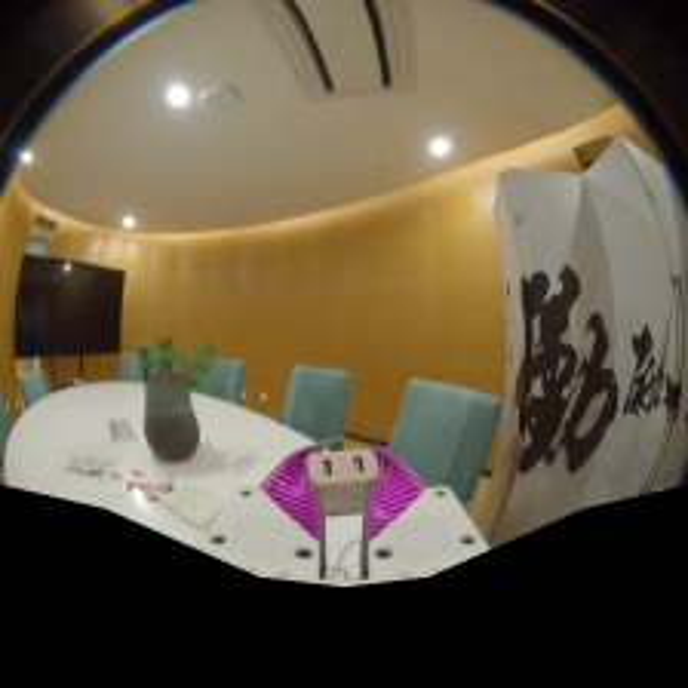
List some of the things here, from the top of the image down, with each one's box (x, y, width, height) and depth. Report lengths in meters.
green potted plant: [138, 338, 77, 123]; 0.642 m
teal chair: [120, 353, 21, 28]; 1.731 m
teal chair: [197, 359, 49, 46]; 1.859 m
teal chair: [283, 366, 67, 82]; 1.540 m
teal chair: [387, 378, 114, 129]; 0.902 m
dark gray vase: [144, 378, 56, 83]; 0.642 m

